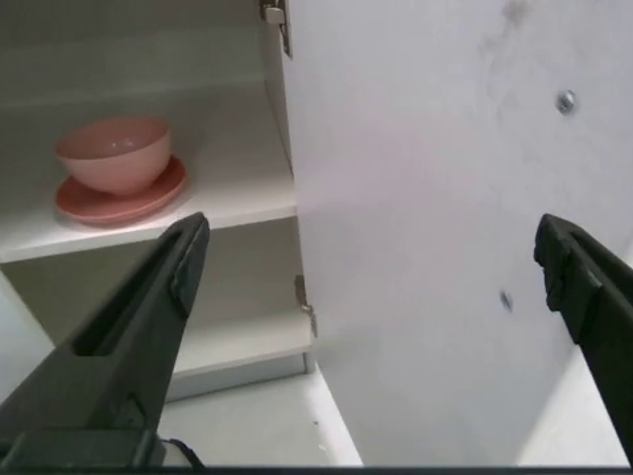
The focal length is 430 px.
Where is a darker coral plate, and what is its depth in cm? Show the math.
Position in the image: (121, 201)
Endpoints: (58, 209), (185, 184)
Apparent size = √((185 − 58)² + (209 − 184)²) = 129 px
Physical size ≈ 15.4 cm
Depth = focal length × physical size / apparent size = 430 × 15.4 / 129 = 51.3 cm
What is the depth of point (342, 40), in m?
0.288
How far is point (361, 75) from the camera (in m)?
0.275
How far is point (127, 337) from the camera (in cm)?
7.6
